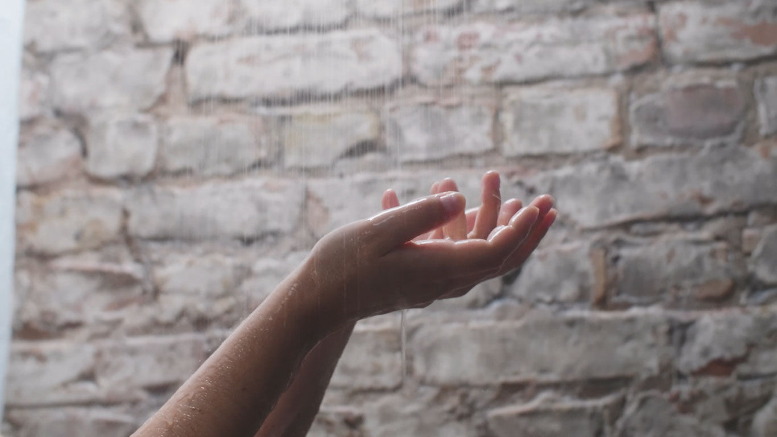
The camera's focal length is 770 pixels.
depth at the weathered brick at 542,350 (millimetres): 756
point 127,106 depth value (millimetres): 853
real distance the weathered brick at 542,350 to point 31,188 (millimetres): 577
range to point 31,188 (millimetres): 850
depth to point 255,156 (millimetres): 822
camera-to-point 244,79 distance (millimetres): 833
